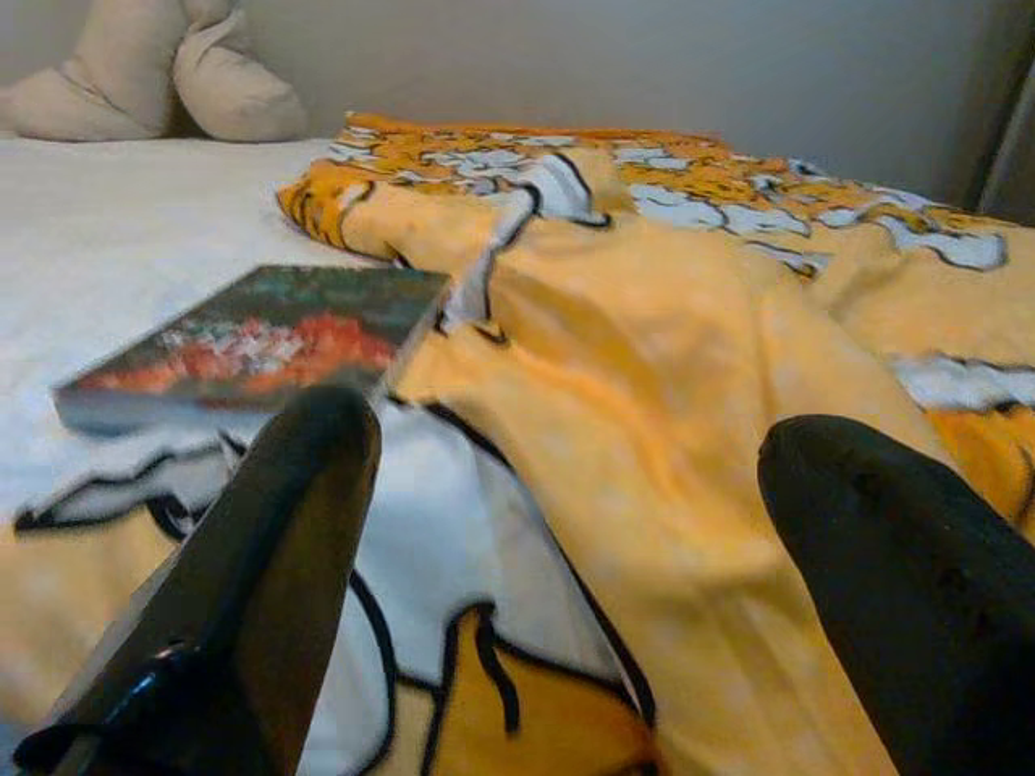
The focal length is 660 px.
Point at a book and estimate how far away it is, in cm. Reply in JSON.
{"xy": [259, 343], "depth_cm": 34.3}
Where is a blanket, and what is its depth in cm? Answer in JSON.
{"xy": [680, 371], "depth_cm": 26.1}
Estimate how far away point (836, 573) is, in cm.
8.4
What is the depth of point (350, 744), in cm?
21.3
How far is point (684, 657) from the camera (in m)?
0.215
